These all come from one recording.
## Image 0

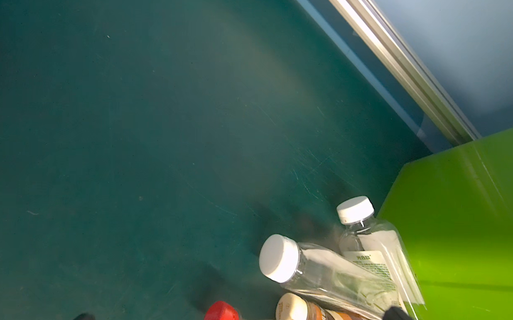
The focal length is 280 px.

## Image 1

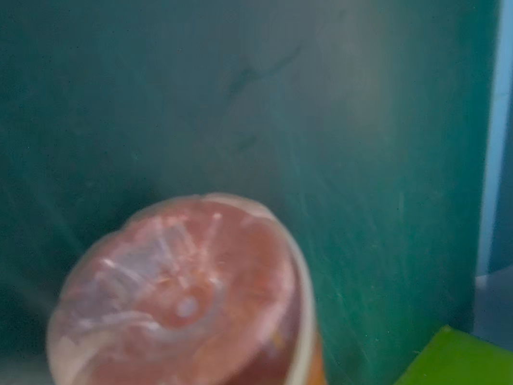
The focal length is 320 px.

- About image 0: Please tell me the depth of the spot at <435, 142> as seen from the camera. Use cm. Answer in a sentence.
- Along the camera's viewing axis, the spot at <435, 142> is 54.8 centimeters out.
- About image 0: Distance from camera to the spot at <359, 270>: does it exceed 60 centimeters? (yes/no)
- No
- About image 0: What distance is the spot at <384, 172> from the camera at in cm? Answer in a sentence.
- The distance between the lens and the spot at <384, 172> is 46.6 centimeters.
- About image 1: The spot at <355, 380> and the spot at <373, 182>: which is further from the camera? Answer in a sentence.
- Of the pair the spot at <355, 380> and the spot at <373, 182>, the one farther out is the spot at <355, 380>.
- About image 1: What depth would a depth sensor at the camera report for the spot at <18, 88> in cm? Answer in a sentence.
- The range from the camera to the spot at <18, 88> is 7.9 centimeters.
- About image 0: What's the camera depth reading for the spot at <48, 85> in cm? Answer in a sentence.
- From where the picture was taken, the spot at <48, 85> is about 22.3 centimeters away.
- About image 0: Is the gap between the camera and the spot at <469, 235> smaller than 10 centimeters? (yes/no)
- No
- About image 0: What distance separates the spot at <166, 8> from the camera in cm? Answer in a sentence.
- The depth of the spot at <166, 8> is 30.7 centimeters.
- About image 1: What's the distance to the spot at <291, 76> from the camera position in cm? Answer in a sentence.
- Seen from the camera, the spot at <291, 76> lies at a depth of 12.8 centimeters.
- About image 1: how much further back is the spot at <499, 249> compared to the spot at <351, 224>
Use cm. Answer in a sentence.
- Subtracting the depth of the spot at <351, 224> from that of the spot at <499, 249> gives 14.7 centimeters.
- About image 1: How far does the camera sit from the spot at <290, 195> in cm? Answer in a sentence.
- From where the picture was taken, the spot at <290, 195> is about 14.0 centimeters away.
